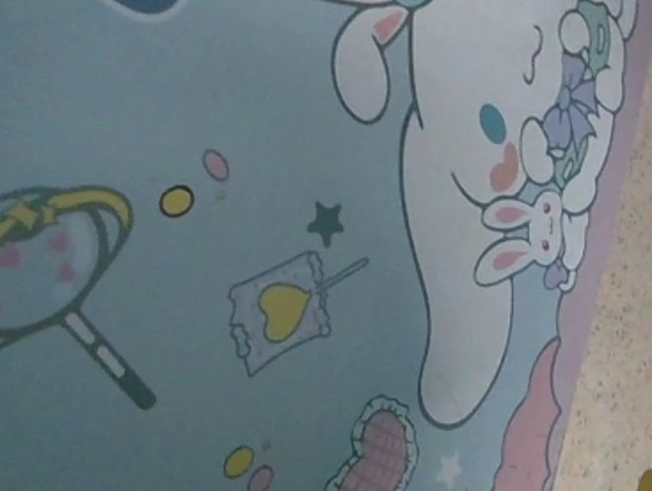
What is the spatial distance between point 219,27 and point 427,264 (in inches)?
1.77

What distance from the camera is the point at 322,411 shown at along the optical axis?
0.088 m

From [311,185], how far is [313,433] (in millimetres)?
31

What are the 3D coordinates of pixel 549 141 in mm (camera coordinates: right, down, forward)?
(40, -18, 122)

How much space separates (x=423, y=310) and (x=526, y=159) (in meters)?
0.035

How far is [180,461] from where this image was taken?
0.245 feet

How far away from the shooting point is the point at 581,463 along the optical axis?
0.288 meters

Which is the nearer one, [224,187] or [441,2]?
[224,187]

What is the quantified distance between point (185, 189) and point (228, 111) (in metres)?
0.010

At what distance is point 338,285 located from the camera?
89 mm

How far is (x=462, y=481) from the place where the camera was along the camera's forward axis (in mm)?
110

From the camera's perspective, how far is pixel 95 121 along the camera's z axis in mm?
67

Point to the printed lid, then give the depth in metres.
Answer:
[221,178], 0.077 metres

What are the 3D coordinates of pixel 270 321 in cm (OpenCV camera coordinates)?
(-0.6, 0.9, 8.2)

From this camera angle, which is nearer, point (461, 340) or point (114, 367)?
point (114, 367)

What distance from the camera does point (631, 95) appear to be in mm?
143

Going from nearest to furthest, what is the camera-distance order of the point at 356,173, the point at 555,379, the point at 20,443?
the point at 20,443 → the point at 356,173 → the point at 555,379

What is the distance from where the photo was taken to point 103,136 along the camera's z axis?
2.67 inches
